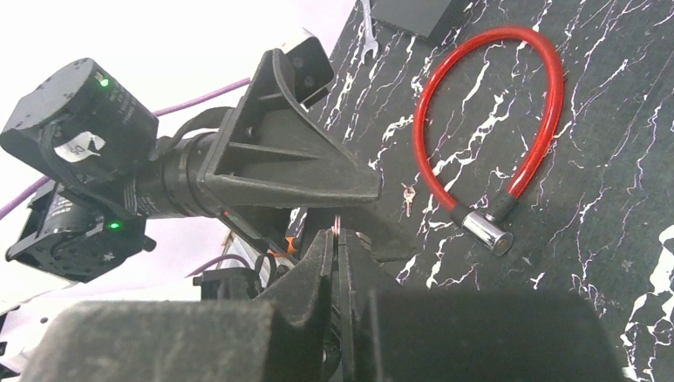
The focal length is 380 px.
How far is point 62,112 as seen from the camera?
0.196 meters

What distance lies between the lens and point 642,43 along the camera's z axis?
29.9cm

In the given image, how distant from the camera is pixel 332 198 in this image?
171 mm

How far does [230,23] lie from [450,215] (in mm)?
509

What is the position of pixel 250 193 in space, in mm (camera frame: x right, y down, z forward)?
(-41, 1, 179)

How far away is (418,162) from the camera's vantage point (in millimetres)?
434

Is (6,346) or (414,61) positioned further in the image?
(414,61)

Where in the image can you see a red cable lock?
[495,106]

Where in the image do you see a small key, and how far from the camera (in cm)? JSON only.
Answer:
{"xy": [407, 199], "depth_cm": 44.5}

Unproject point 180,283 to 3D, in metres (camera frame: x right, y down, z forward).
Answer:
(-0.185, 0.108, 0.447)

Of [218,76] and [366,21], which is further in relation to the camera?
[218,76]

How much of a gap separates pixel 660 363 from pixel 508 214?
0.483ft

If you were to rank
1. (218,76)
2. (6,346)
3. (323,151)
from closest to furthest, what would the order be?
1. (323,151)
2. (6,346)
3. (218,76)

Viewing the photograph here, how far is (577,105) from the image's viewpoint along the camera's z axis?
32.5 cm

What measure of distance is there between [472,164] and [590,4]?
179 mm

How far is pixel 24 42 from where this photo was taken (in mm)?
526

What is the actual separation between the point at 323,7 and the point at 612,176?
592 millimetres

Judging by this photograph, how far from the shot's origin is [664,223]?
0.255 metres

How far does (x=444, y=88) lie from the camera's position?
1.482ft
